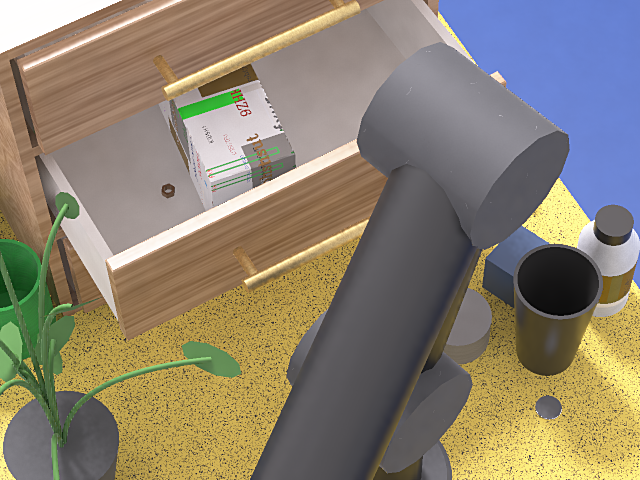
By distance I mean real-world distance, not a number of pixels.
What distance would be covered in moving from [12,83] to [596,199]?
141.3 centimetres

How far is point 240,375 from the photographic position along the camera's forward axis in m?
1.392

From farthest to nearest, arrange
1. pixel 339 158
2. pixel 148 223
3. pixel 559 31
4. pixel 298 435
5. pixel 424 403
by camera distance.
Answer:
pixel 559 31 > pixel 148 223 > pixel 339 158 > pixel 424 403 > pixel 298 435

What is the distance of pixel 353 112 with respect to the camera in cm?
138.3

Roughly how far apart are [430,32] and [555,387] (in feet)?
0.981

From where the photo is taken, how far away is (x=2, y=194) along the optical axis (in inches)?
56.09

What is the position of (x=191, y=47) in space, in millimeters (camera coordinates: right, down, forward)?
(-91, -136, 1226)

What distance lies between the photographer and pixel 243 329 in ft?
4.644

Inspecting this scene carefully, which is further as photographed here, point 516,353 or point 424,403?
point 516,353

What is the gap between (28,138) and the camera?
1.225 meters

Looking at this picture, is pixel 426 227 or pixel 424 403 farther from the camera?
pixel 424 403

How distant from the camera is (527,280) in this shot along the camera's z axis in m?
1.349

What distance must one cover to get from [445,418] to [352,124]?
0.966 feet

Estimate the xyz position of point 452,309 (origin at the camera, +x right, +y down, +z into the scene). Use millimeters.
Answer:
(84, 44, 1101)

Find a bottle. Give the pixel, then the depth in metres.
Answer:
(612, 255), 1.350 metres

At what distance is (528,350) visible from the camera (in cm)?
136.0

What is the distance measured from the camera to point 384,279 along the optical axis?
3.270 ft

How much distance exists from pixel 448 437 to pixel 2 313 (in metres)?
0.360
